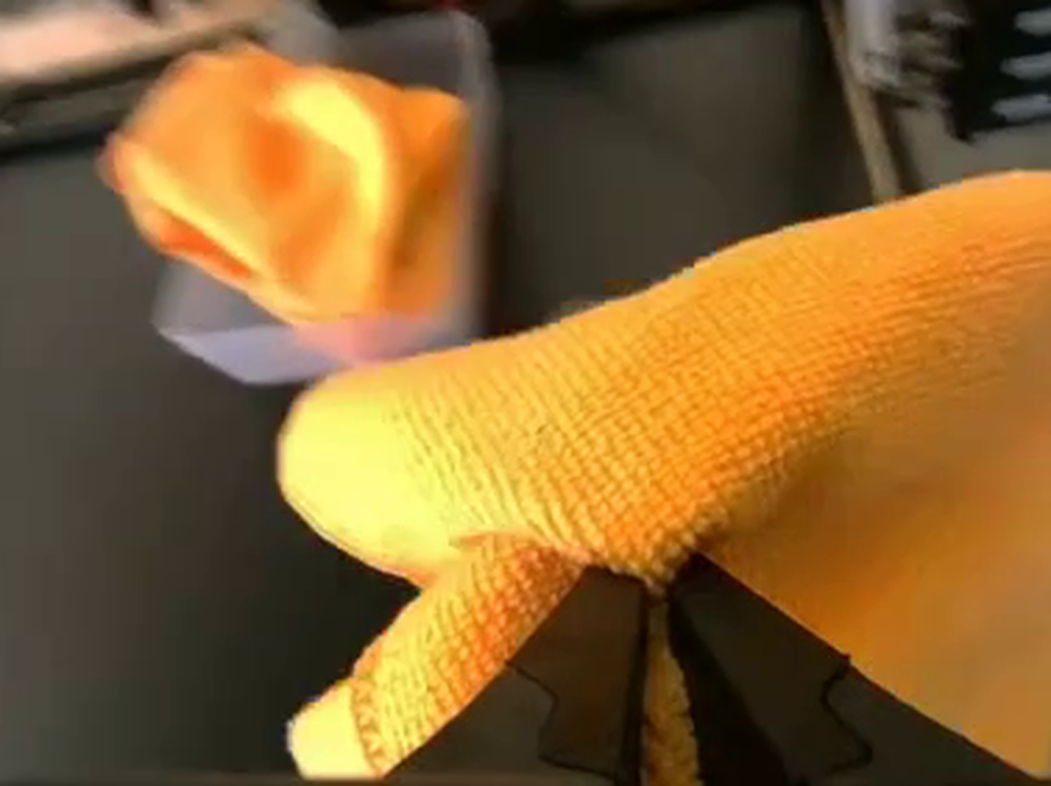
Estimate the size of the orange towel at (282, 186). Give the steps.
Actual span: about 22.3 cm
Edges: (108, 143), (457, 230)
Span in the image = sqrt((457 - 108)^2 + (230 - 143)^2) = 360 px
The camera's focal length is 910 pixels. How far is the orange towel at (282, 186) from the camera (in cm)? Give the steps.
Distance = focal length * actual span / span in the image = 910 * 22.3 / 360 = 56.4 cm
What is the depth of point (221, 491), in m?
0.572
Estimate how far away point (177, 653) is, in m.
0.528
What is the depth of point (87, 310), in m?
0.665
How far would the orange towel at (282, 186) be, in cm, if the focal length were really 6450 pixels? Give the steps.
Distance = focal length * actual span / span in the image = 6450 * 22.3 / 360 = 399.5 cm
